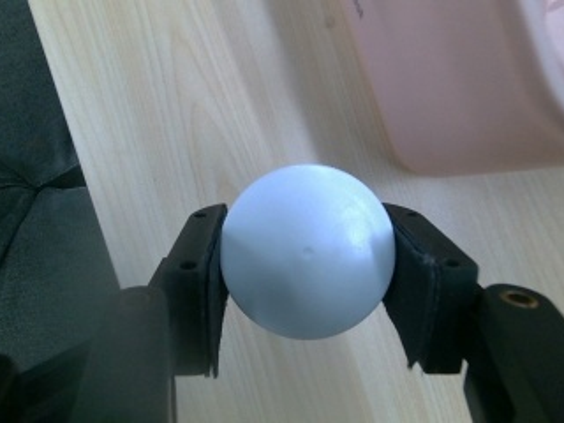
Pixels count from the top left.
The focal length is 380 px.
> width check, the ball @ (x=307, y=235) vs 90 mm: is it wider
No.
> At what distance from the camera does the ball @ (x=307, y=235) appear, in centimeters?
8.4
